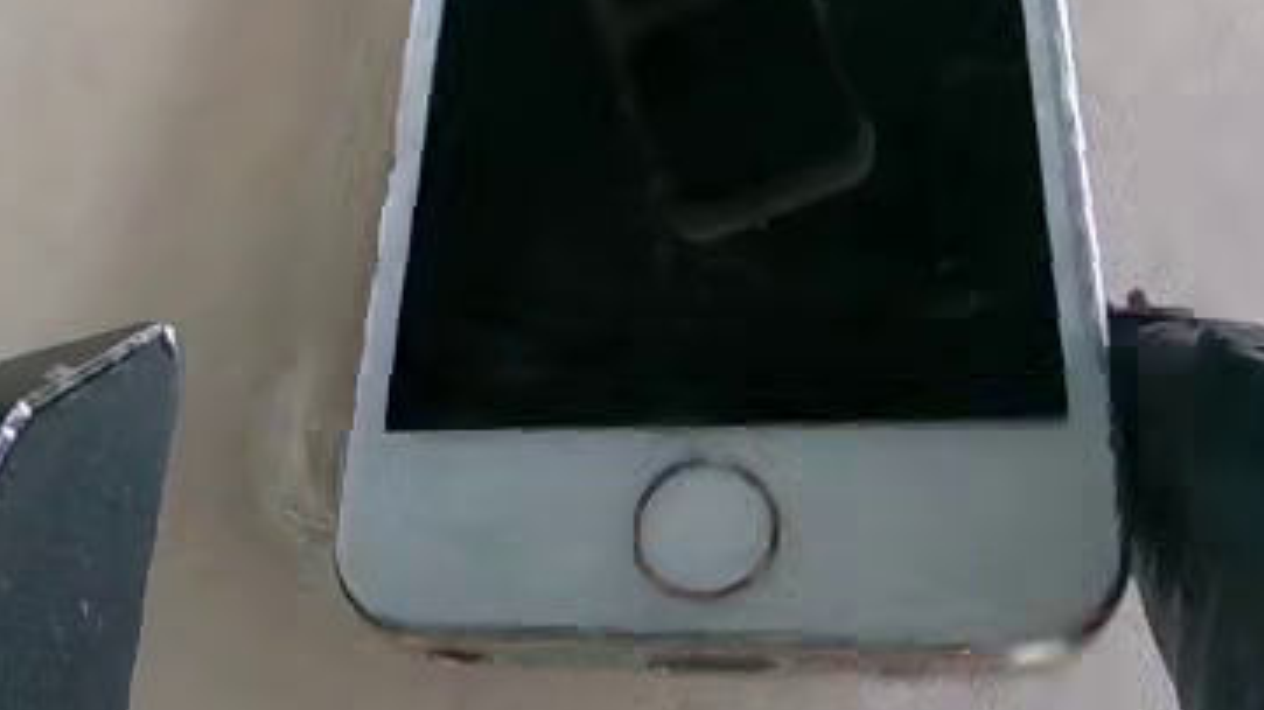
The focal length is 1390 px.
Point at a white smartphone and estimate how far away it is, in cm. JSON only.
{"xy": [737, 365], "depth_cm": 10.2}
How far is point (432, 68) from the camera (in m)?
0.122
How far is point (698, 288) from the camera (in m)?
0.106
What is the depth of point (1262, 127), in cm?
12.7
